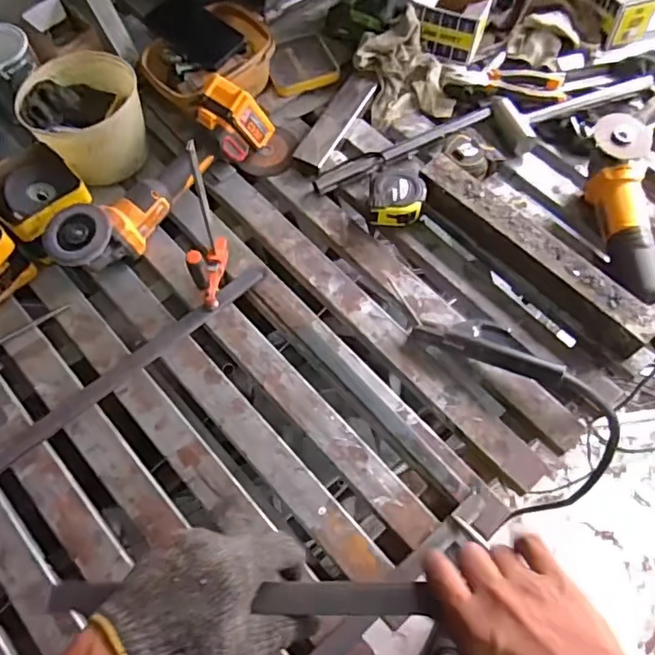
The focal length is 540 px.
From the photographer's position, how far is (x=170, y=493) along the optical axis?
2.161ft

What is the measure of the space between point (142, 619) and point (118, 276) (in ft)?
1.756

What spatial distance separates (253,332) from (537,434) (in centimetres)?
40.1

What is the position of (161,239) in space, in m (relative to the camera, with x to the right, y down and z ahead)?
(-0.243, -0.125, 0.799)

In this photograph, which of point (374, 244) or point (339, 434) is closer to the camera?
point (339, 434)

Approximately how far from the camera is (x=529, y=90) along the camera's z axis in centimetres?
93.0

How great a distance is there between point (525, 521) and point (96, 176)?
1.348 meters

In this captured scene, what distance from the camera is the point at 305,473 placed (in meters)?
0.668

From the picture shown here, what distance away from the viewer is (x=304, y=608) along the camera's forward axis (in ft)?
1.327

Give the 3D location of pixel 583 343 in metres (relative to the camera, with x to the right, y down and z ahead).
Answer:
(0.368, 0.026, 0.783)

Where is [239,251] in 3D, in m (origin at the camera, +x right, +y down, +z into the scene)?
(-0.130, -0.110, 0.808)

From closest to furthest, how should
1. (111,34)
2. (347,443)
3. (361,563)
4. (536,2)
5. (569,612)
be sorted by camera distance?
(569,612) → (361,563) → (347,443) → (111,34) → (536,2)

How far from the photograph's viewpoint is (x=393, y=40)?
90.1 centimetres

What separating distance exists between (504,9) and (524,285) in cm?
55.3

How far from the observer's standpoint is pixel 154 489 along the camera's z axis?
0.662 metres

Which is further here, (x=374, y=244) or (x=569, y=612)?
(x=374, y=244)

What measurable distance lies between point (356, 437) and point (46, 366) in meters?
0.418

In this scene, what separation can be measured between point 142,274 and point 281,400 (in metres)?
0.306

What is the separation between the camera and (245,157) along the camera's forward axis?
2.838 ft

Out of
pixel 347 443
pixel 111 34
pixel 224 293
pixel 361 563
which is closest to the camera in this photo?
pixel 361 563

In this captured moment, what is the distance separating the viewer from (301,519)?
63.7 cm

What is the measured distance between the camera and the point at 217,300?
76.1cm

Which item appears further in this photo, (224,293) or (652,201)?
(652,201)
